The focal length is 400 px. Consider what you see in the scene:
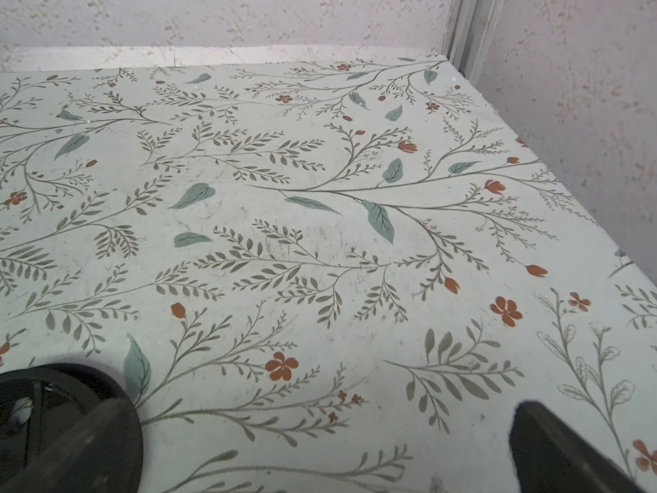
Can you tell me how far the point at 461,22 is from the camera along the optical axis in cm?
45.1

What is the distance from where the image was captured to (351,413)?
192mm

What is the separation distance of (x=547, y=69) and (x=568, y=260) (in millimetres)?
212

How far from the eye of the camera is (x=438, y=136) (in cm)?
34.4

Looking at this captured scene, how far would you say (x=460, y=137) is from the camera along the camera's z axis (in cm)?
34.3

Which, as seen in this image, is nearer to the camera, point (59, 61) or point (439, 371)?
point (439, 371)

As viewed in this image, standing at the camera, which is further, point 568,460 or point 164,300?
point 164,300

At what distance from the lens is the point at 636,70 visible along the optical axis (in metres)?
0.29

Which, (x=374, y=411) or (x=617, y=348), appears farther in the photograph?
(x=617, y=348)

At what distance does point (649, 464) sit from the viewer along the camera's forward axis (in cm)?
18.5

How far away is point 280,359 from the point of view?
0.678 ft

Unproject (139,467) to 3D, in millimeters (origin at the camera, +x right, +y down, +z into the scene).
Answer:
(-77, 82, 170)

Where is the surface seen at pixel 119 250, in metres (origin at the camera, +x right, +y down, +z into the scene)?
(-0.129, 0.001, 0.245)

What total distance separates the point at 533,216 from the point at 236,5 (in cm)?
36.0

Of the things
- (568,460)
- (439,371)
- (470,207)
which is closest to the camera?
(568,460)

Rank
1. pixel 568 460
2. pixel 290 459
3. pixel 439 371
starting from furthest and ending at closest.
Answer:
pixel 439 371 → pixel 290 459 → pixel 568 460

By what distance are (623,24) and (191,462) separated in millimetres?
396

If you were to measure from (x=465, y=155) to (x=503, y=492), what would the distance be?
22.9 centimetres

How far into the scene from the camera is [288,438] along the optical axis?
18.4 cm

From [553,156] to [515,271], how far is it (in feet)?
0.63

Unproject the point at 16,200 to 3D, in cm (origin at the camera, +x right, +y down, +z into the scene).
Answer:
(-21.3, -3.0, 26.6)

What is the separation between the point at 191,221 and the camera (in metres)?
0.26

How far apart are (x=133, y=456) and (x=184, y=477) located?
0.071 feet
